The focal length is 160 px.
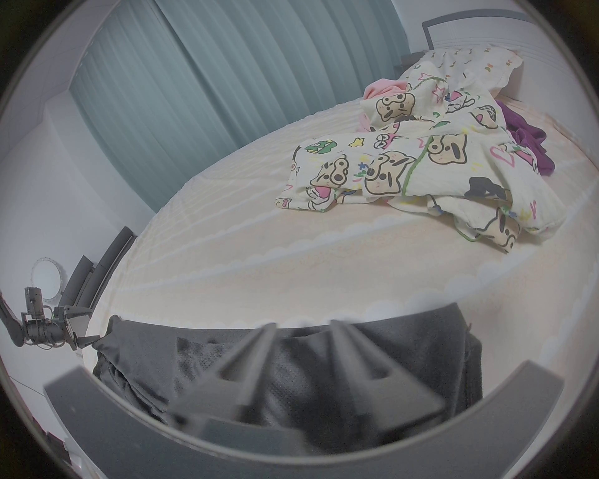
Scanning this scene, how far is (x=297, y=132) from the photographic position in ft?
1.879

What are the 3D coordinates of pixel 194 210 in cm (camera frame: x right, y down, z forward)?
(-31.7, -9.0, 43.5)

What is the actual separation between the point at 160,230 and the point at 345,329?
73.0 centimetres

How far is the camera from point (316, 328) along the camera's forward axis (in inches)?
3.48

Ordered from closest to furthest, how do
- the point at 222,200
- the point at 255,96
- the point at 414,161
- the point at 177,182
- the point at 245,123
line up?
the point at 414,161 < the point at 222,200 < the point at 255,96 < the point at 245,123 < the point at 177,182

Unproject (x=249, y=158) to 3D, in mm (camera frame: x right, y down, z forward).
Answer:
(-194, -315, 575)

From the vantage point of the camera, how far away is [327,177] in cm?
16.6

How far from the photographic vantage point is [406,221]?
5.10 inches

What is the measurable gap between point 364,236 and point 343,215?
3.7cm

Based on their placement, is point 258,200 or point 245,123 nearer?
point 258,200

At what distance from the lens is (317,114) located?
0.773 meters

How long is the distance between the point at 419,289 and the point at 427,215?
74 millimetres

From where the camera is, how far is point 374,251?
4.93 inches

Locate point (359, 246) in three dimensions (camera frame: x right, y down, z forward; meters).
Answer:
(0.052, 0.006, 0.134)

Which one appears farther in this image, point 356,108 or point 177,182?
point 177,182

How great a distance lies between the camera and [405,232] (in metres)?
0.123

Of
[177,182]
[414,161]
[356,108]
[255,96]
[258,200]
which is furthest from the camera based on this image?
[177,182]

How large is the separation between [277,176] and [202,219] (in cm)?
20.3

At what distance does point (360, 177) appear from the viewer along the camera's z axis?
5.89 inches

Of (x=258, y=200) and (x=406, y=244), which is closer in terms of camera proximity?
(x=406, y=244)

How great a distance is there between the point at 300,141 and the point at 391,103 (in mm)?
338

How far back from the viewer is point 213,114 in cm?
105.8

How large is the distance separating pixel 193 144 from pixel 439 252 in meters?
1.844
